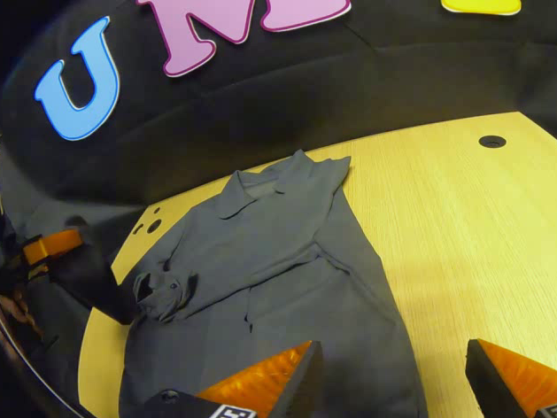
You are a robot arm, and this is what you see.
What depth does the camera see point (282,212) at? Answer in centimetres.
49.7 centimetres, roughly.
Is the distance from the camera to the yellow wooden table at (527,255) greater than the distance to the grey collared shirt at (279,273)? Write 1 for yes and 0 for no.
0
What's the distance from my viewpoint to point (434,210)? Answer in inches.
Estimated at 13.8 inches.
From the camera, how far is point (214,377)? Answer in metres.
0.296 metres from the camera.
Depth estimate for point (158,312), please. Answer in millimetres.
422 millimetres from the camera.
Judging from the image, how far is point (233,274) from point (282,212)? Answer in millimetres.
152 millimetres
